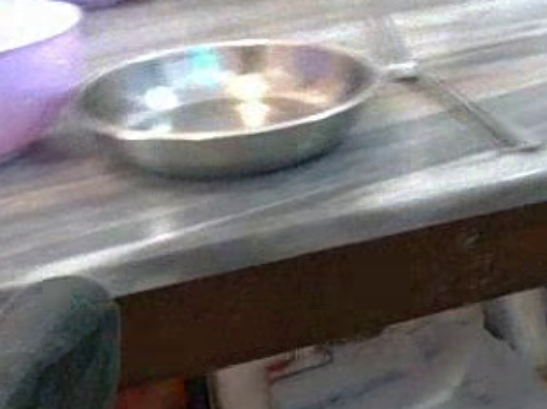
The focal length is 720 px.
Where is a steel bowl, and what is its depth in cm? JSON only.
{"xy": [252, 105], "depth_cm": 41.3}
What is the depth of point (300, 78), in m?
0.419
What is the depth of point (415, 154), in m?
0.359
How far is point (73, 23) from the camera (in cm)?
35.3
